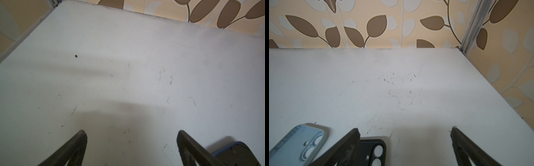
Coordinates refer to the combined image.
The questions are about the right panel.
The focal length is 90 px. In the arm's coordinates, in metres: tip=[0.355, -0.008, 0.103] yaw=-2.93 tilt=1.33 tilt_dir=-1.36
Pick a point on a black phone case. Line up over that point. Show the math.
Black phone case: pixel (373, 151)
Going straight down, the gripper lands at: (402, 158)
Gap right in the picture ≈ -0.050 m
Gap up in the picture ≈ 0.010 m
Picture right, in the arm's axes = (cos(yaw), sin(yaw)) = (cos(-2.93), sin(-2.93)) = (-0.978, -0.210)
Picture up, in the arm's axes = (-sin(yaw), cos(yaw)) = (0.210, -0.978)
Move = gap right × picture right + gap up × picture up = -0.050 × (-0.978, -0.210) + 0.010 × (0.210, -0.978) = (0.051, 0.001) m
New position = tip + move = (0.355, -0.008) + (0.051, 0.001) = (0.406, -0.007) m
Distance to move = √(0.051² + 0.001²) = 0.051 m
Lined up already (within 0.02 m)? 0.051 ≥ 0.02, so no
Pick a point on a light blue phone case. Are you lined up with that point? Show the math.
Light blue phone case: pixel (296, 144)
Going straight down, the gripper lands at: (402, 158)
Gap right in the picture ≈ -0.194 m
Gap up in the picture ≈ 0.020 m
Picture right, in the arm's axes = (cos(yaw), sin(yaw)) = (cos(-2.93), sin(-2.93)) = (-0.978, -0.210)
Picture up, in the arm's axes = (-sin(yaw), cos(yaw)) = (0.210, -0.978)
Move = gap right × picture right + gap up × picture up = -0.194 × (-0.978, -0.210) + 0.020 × (0.210, -0.978) = (0.194, 0.021) m
New position = tip + move = (0.355, -0.008) + (0.194, 0.021) = (0.549, 0.013) m
Distance to move = √(0.194² + 0.021²) = 0.195 m
Lined up (within 0.02 m)? 0.195 ≥ 0.02, so no
